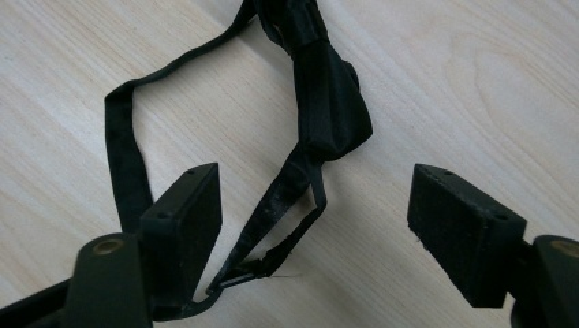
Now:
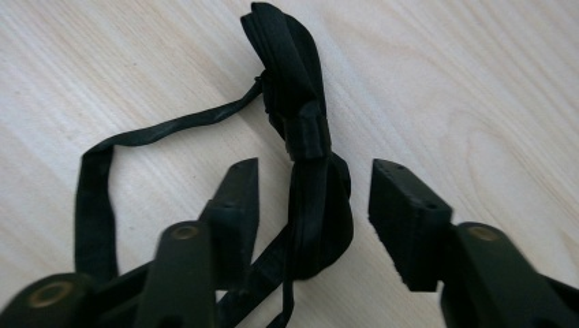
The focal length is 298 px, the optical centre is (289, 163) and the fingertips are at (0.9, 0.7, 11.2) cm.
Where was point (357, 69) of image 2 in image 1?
[347, 4]
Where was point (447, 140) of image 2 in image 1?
[451, 64]
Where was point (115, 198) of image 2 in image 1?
[142, 141]
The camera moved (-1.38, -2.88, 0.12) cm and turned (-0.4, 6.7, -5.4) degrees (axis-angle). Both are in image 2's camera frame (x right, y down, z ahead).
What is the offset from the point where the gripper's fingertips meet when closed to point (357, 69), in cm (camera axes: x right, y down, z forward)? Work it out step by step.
In image 1: (347, 4)
Lens distortion: small
Corrected for the turn = (347, 4) rotated by (0.4, -6.7, 5.4) degrees = (326, 9)
Shift in y = 9 - 69 = -60 px
Pixels from centre = 9 - 163 = -154 px
Depth = (focal length * move down - pixels from centre * move ahead) / shift = (298 * (-2.88) - (-154) * 0.12) / (-60) = (-858.24 - (-18.48)) / (-60) = -839.76 / (-60) = 14.0 cm
Right of the camera = (x - centre x) * depth / focal length = (357 - 289) * 14.0 / 298 = 3.2 cm
Down from the camera = (y - centre y) * depth / focal length = (69 - 163) * 14.0 / 298 = -4.4 cm
From the fingertips = (right, down, depth) - fingertips = (3.2, -4.4, 14.0) - (0.9, 0.7, 11.2) = (2.3, -5.1, 2.8) cm
Between the fingers? no
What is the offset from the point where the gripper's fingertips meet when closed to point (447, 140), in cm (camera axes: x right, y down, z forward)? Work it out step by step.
In image 1: (451, 64)
Lens distortion: small
Corrected for the turn = (451, 64) rotated by (0.4, -6.7, 5.4) degrees = (417, 81)
Shift in y = 81 - 140 = -59 px
Pixels from centre = 81 - 163 = -82 px
Depth = (focal length * move down - pixels from centre * move ahead) / shift = (298 * (-2.88) - (-82) * 0.12) / (-59) = (-858.24 - (-9.84)) / (-59) = -848.4 / (-59) = 14.4 cm
Right of the camera = (x - centre x) * depth / focal length = (447 - 289) * 14.4 / 298 = 7.6 cm
Down from the camera = (y - centre y) * depth / focal length = (140 - 163) * 14.4 / 298 = -1.1 cm
From the fingertips = (right, down, depth) - fingertips = (7.6, -1.1, 14.4) - (0.9, 0.7, 11.2) = (6.7, -1.8, 3.2) cm
Between the fingers? no
